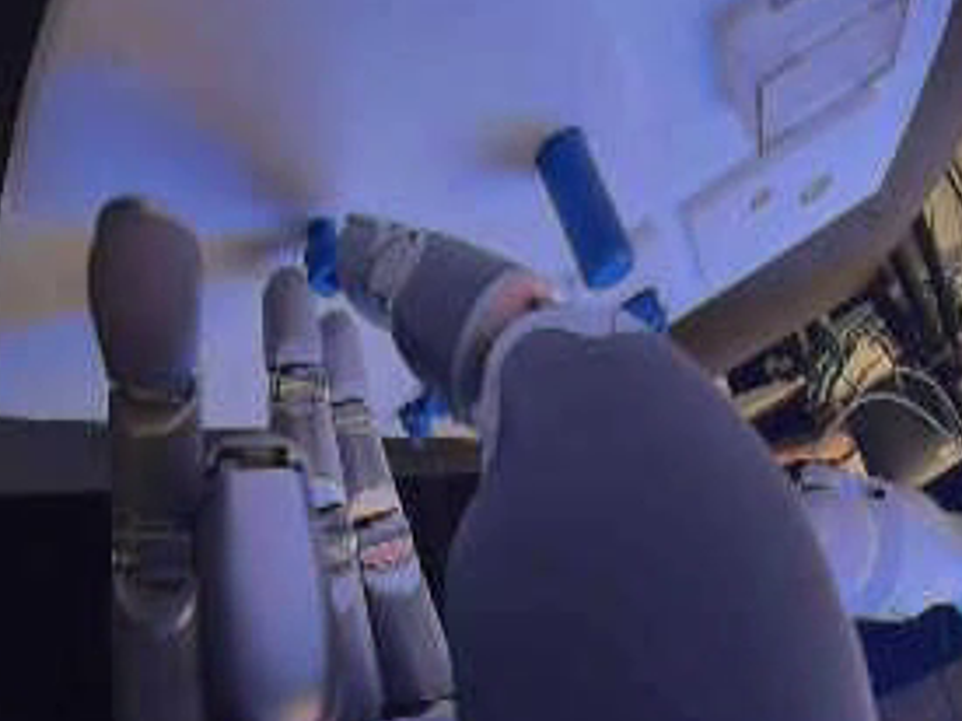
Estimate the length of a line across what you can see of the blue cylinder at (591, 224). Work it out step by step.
Real size ~ 4.2 cm
Edges: (554, 134), (615, 282)
Size in pixels = sqrt((615 - 554)**2 + (282 - 134)**2) = 160 px
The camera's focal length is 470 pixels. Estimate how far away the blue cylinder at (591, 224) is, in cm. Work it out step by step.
Distance from the camera = focal length * real size / size in pixels = 470 * 4.2 / 160 = 12.3 cm
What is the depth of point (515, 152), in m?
0.141
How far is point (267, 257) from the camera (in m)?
0.138
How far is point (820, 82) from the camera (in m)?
0.126
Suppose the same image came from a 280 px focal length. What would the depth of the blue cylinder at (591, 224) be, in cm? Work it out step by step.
Distance from the camera = focal length * real size / size in pixels = 280 * 4.2 / 160 = 7.3 cm
